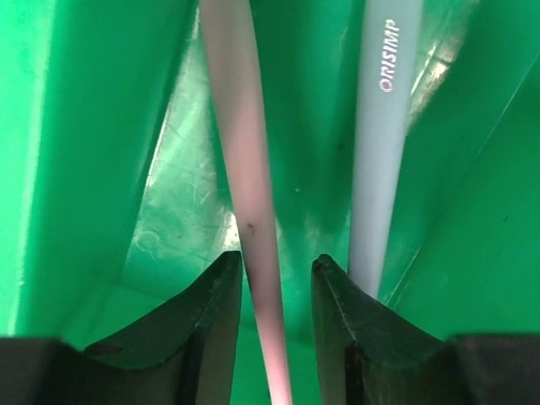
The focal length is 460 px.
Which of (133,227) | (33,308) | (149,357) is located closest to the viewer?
(149,357)

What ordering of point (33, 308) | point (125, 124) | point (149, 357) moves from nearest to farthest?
point (149, 357) → point (33, 308) → point (125, 124)

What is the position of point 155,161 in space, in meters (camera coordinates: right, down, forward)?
(-0.038, -0.014, 0.158)

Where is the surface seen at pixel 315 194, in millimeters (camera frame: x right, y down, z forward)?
(16, -3, 158)

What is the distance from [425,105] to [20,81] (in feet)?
0.37

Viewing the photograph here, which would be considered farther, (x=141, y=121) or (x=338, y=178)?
(x=338, y=178)

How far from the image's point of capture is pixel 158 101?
14.0 cm

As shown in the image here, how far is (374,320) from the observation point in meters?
0.09

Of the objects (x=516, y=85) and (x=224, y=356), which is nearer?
(x=224, y=356)

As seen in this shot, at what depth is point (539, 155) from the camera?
118 mm

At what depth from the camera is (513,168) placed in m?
0.13

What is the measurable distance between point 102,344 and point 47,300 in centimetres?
3.1

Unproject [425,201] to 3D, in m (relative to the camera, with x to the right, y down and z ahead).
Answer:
(0.052, 0.000, 0.154)

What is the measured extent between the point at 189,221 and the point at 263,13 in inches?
2.98

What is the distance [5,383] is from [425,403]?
3.3 cm

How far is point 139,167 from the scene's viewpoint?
0.14 meters

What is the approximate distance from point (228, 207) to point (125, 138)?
5.4cm

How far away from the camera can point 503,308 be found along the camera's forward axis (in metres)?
0.12

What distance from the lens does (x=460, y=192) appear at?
0.15 metres

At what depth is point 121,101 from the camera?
0.335 ft

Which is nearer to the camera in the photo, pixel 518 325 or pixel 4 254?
pixel 4 254

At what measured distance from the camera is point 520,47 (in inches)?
5.11

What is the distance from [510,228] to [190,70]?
4.04 inches
